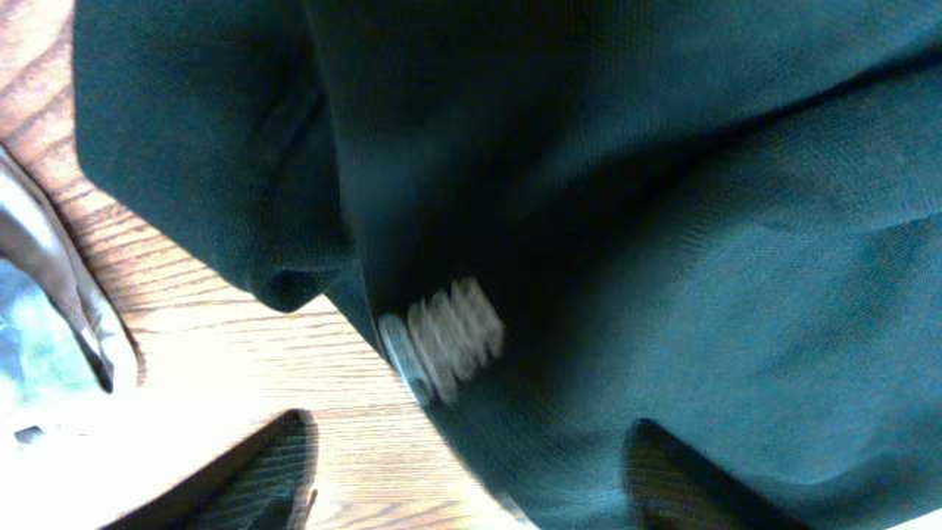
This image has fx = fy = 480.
Give the lateral move that would center the gripper on the black garment at (652,161). (in centimeters) Round it. Tell me briefly.

Roughly 5 centimeters right.

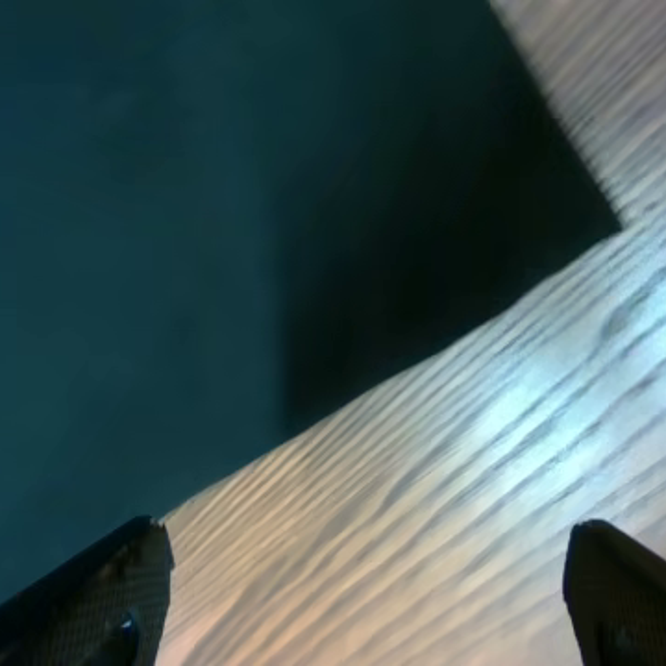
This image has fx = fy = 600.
Give the lateral move that would center the gripper on the black garment at (156,211). (in centimeters) Round it. Tell me briefly.

Roughly 5 centimeters left.

